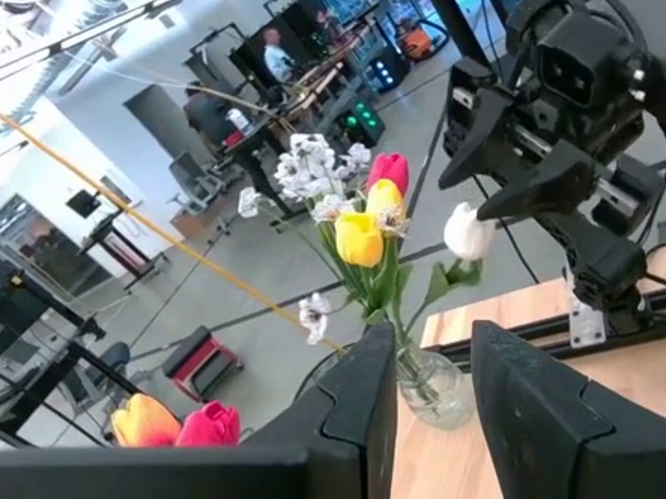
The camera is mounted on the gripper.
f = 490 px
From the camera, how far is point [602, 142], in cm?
34.2 centimeters.
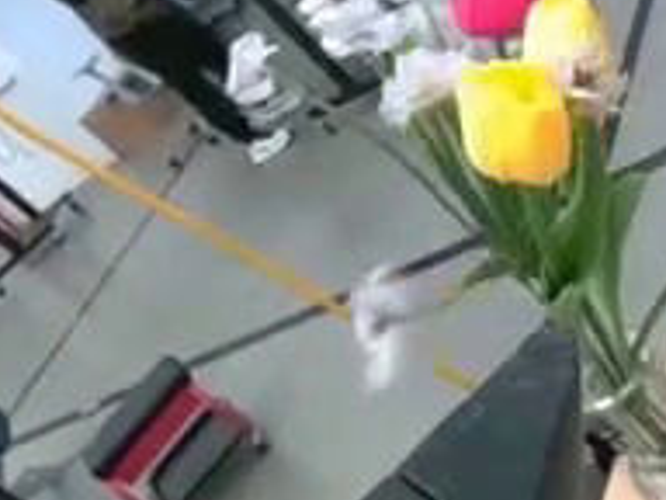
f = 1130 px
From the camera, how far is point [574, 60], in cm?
36.8 centimeters.
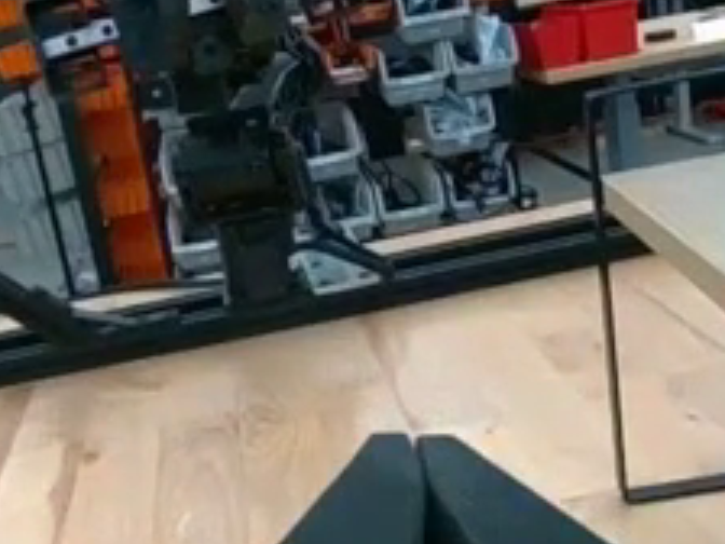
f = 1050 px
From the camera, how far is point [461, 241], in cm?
84.3 centimeters.
